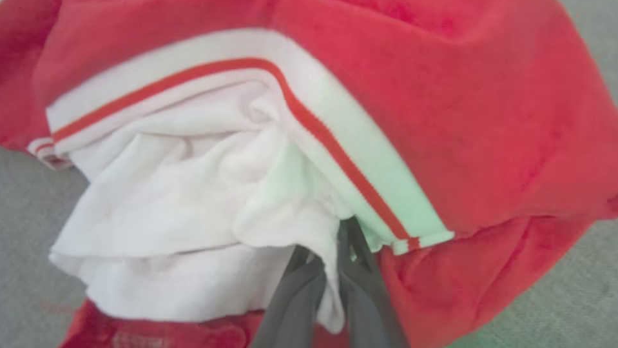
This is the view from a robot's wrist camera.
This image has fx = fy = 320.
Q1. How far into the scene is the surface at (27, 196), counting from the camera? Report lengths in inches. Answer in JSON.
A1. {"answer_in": 5.7}

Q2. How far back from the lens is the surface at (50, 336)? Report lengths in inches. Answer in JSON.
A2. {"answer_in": 4.7}

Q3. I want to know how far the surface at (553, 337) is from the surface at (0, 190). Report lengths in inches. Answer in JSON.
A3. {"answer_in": 9.2}

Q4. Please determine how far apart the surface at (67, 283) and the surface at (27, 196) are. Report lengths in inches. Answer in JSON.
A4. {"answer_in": 1.9}

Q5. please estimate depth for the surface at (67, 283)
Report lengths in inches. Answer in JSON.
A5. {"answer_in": 5.0}

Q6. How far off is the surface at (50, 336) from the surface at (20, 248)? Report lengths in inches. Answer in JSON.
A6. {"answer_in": 1.6}

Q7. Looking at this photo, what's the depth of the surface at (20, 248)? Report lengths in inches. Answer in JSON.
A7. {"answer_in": 5.3}

